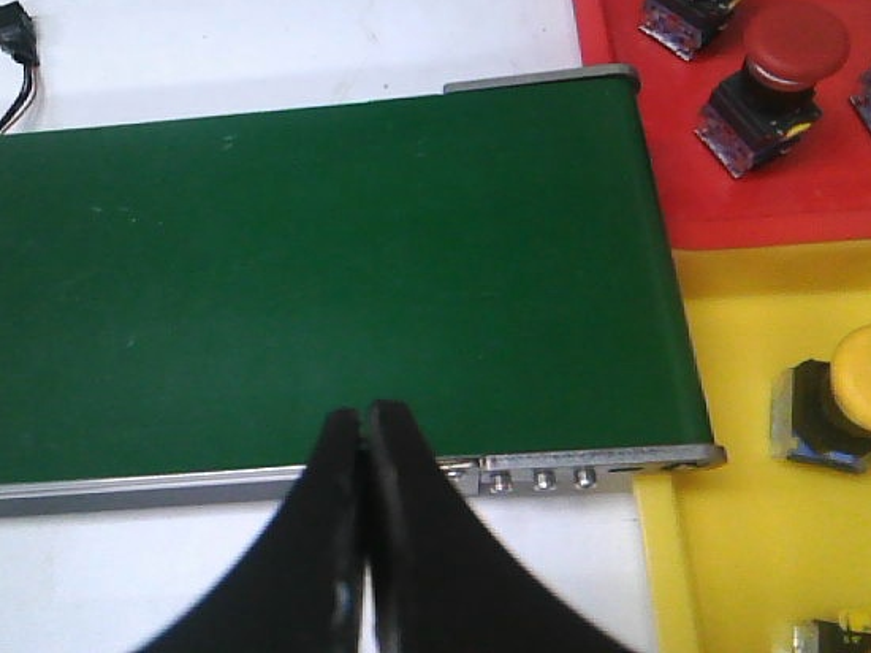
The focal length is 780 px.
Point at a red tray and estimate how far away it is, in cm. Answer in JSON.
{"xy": [813, 194], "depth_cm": 36.2}
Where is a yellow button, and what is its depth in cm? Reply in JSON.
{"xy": [854, 352], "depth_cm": 25.8}
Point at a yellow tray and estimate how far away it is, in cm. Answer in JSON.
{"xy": [759, 542], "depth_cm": 30.5}
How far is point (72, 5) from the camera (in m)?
0.464
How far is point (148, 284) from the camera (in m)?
0.305
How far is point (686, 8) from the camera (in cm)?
37.6
